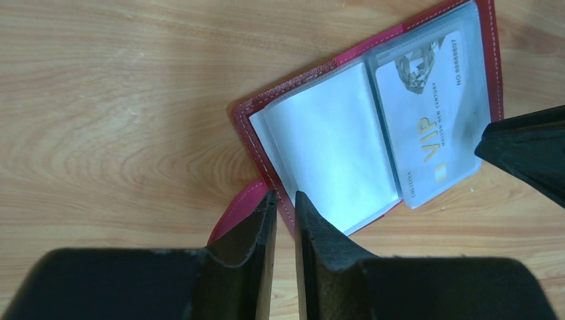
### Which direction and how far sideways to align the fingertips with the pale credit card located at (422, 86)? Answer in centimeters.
right: 7

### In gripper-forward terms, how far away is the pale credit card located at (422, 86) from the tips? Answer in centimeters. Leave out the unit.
5

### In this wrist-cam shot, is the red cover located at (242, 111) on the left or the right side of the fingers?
left

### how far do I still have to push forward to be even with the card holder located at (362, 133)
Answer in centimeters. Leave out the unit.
3

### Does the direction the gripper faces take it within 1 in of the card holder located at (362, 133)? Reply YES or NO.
NO

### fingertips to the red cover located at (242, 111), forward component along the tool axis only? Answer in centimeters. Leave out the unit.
3

